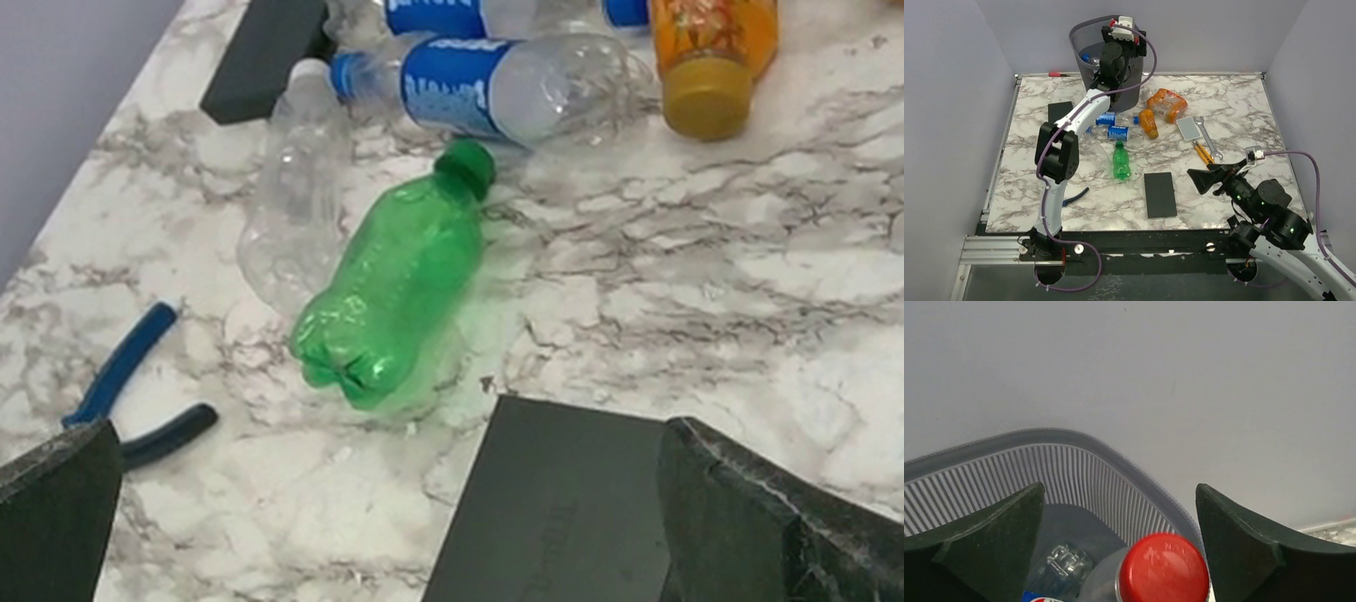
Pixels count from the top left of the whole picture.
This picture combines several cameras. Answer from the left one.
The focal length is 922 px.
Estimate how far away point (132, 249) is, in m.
0.700
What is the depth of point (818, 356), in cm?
36.8
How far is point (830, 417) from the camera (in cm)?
35.4
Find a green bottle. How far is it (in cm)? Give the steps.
Location: (394, 282)
Edge pixels: (353, 237), (455, 305)
Apparent span = √((455 - 353)² + (305 - 237)²) = 123 px
Physical span ≈ 6.2 cm
Depth = focal length × physical span / apparent span = 922 × 6.2 / 123 = 46.5 cm
